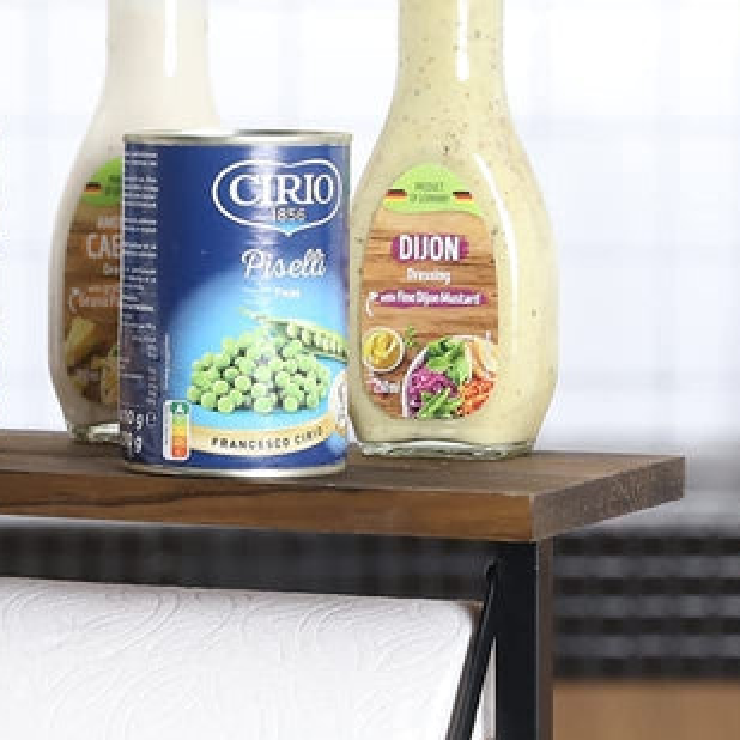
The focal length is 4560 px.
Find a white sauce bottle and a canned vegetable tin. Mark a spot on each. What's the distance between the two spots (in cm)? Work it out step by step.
White sauce bottle: pixel (449, 223), depth ~ 150.9 cm
Canned vegetable tin: pixel (235, 302), depth ~ 146.7 cm
Difference across the image ~ 7.7 cm
Depth difference = 150.9 - 146.7 = 4.2 cm
Straight-line distance = sqrt(difference across the image**2 + depth difference**2) = sqrt(7.7**2 + 4.2**2) = 8.8 cm
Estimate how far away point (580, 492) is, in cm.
148.0
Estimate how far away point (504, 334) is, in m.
1.510
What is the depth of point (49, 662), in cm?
151.5
